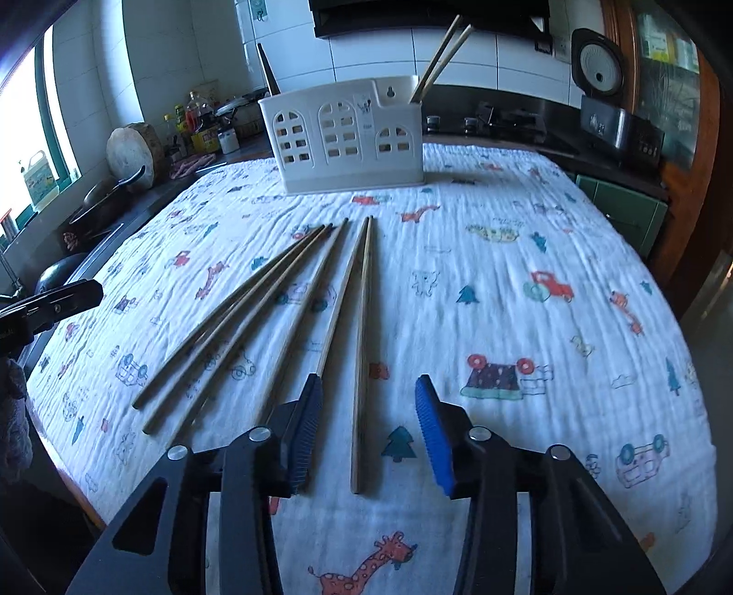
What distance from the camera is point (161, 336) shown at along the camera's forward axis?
0.660 ft

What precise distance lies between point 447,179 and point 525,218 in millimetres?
127

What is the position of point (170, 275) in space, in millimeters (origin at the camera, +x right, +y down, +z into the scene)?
(-222, -41, 264)

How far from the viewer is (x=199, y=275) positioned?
25.3 centimetres

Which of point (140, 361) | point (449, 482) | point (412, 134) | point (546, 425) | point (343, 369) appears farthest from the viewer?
point (412, 134)

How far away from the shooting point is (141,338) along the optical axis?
20.2cm

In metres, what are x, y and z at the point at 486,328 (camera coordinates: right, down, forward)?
(0.077, 0.011, 0.168)

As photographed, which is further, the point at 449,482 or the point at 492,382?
the point at 492,382

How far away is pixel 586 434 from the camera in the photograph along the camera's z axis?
0.356 ft

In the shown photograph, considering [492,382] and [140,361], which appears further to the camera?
[140,361]

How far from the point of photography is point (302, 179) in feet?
1.102

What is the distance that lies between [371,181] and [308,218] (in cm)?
9.9

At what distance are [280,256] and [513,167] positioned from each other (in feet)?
1.272

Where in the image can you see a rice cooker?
(600, 63)

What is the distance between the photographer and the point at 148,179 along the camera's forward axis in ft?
2.320

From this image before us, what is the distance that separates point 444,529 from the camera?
0.095 metres

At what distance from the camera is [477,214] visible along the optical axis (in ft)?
0.852

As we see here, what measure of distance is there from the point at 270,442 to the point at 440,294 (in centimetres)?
15.3

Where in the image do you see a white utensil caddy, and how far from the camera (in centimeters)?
(344, 142), 29.1 centimeters
